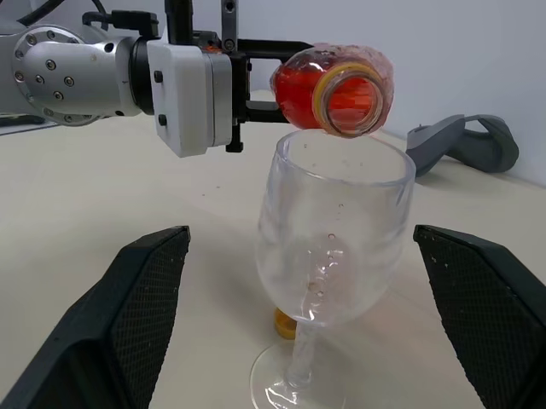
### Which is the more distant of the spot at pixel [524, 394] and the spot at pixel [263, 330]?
the spot at pixel [263, 330]

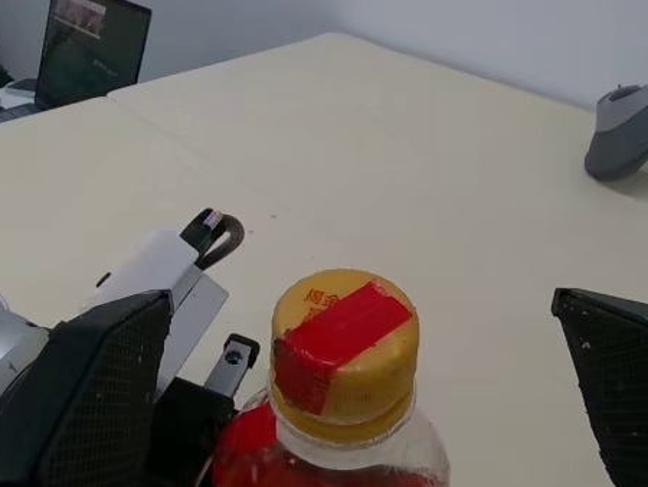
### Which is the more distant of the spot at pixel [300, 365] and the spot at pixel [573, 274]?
the spot at pixel [573, 274]

